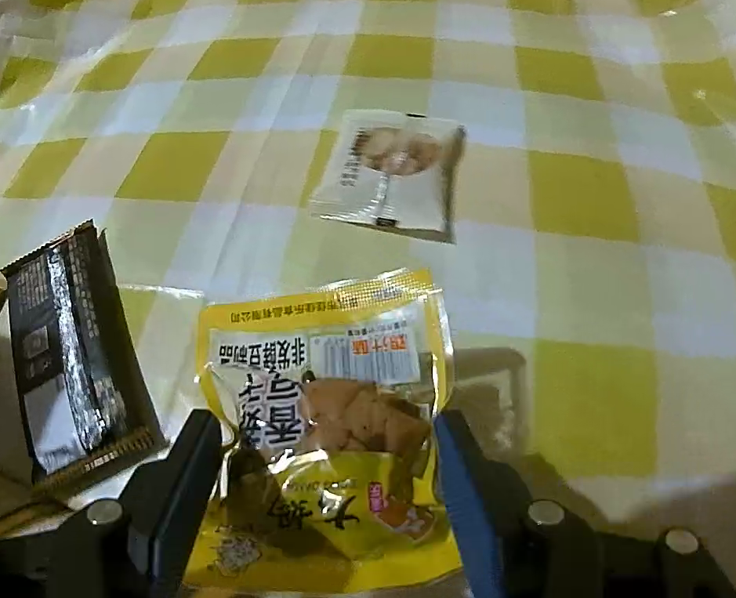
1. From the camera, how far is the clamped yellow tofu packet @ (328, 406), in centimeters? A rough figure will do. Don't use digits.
Twelve centimetres
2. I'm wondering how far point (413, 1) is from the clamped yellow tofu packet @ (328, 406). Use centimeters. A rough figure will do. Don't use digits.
Thirty-three centimetres
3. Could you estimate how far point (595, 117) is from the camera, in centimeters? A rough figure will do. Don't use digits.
Twenty-five centimetres
